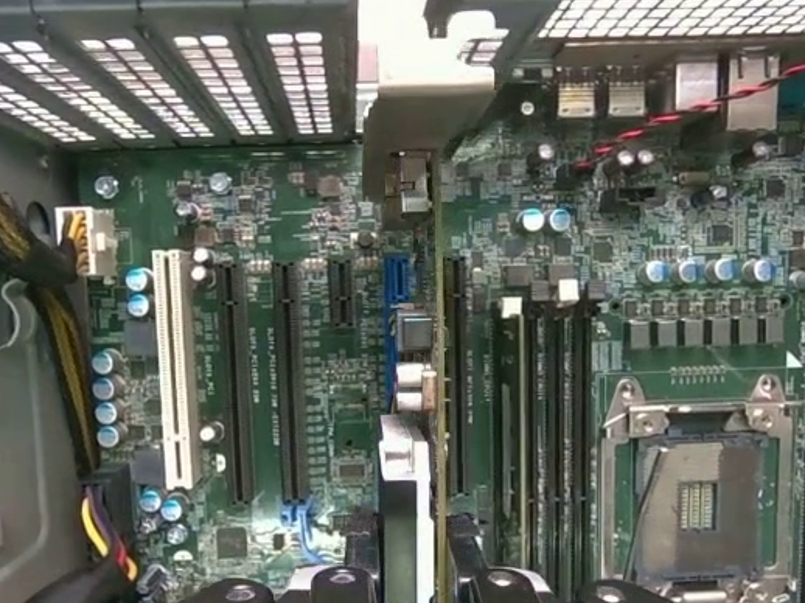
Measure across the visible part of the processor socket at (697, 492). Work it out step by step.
Real size ≈ 7.7 cm
Opposite edges: (600, 492), (791, 492)
Size in pixels = 791 - 600 = 191 px
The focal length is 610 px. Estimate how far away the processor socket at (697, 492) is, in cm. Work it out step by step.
Distance = focal length · real size / size in pixels = 610 · 7.7 / 191 = 24.6 cm
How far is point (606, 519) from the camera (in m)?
0.239
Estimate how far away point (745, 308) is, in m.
0.234
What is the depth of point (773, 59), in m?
0.198
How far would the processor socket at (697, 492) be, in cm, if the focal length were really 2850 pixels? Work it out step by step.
Distance = focal length · real size / size in pixels = 2850 · 7.7 / 191 = 114.9 cm
